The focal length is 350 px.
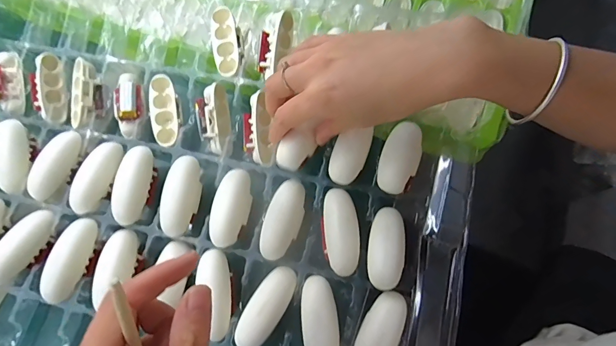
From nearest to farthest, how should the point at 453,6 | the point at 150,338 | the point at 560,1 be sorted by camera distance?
the point at 150,338 < the point at 453,6 < the point at 560,1

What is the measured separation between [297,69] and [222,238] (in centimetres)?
14.4

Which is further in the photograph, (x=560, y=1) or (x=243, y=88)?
(x=560, y=1)

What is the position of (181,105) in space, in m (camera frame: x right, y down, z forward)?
(-0.117, -0.062, 0.328)

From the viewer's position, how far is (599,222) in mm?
833

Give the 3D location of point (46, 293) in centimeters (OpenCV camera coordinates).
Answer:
(-20.3, 9.4, 27.6)

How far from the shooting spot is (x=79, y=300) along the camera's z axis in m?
0.288

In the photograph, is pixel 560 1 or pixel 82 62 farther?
pixel 560 1

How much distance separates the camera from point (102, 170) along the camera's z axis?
0.309 meters

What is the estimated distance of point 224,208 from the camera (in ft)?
0.953

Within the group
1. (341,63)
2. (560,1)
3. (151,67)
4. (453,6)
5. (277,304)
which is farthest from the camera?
(560,1)

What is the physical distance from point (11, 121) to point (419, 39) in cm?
35.9

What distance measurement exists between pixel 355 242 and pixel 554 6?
1.575m

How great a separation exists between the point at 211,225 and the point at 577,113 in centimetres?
27.7

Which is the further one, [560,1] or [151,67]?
[560,1]

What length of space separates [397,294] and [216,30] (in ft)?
0.888

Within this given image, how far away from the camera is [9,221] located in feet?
1.044

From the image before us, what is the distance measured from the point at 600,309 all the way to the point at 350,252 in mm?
431

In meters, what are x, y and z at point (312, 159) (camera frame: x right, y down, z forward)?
(0.004, -0.012, 0.295)

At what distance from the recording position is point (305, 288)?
276 millimetres

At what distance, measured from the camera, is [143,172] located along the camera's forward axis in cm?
30.5

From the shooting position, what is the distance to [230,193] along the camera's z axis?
0.296 metres

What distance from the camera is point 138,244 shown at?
0.304 metres
